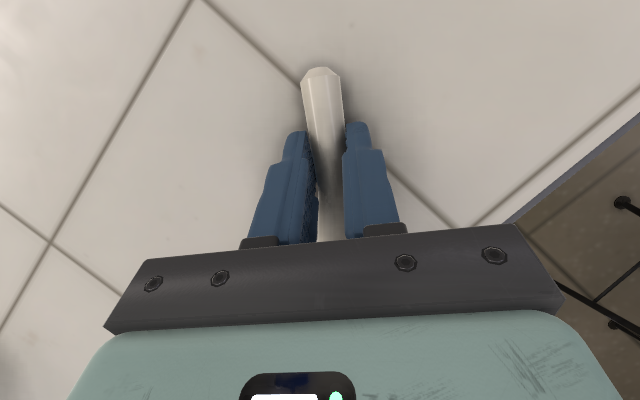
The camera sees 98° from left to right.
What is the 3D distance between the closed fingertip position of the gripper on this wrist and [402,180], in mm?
47

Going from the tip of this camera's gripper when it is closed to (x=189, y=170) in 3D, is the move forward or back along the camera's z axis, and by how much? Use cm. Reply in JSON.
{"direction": "forward", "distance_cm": 2.5}

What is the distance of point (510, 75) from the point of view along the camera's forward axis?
14.2 centimetres

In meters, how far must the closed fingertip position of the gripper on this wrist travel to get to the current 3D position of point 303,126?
0.023

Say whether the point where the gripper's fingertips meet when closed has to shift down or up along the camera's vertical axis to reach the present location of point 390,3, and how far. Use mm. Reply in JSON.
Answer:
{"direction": "up", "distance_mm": 70}

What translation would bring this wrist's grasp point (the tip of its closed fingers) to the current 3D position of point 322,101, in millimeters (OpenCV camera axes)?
(-4, -20, -18)

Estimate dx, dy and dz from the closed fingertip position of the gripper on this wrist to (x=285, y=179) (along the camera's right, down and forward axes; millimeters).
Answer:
(-19, 19, -40)

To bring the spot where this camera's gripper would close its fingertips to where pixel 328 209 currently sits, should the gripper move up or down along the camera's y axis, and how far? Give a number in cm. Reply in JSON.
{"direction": "down", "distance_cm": 3.2}

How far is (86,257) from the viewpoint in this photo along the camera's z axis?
0.204 metres

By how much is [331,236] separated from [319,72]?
0.080 meters

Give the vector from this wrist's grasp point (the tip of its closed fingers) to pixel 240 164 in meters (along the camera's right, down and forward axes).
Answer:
(-0.054, 0.005, 0.020)

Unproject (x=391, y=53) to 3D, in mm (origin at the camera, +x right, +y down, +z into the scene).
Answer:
(37, -76, 145)

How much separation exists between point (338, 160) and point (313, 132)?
0.019 metres

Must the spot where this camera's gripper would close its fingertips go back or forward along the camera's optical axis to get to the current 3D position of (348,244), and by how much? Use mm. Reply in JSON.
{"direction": "back", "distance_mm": 84}

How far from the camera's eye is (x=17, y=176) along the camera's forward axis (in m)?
0.191

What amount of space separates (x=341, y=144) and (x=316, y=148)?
0.013 meters

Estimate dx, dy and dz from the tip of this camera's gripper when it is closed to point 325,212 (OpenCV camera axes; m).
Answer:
(-0.003, 0.033, -0.006)

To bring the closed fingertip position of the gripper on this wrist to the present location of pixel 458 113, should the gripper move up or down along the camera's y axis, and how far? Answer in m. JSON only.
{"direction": "up", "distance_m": 0.019}

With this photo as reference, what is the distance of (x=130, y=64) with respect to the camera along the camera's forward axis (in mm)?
161

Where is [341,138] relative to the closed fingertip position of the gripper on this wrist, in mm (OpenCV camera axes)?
(5, -4, -12)
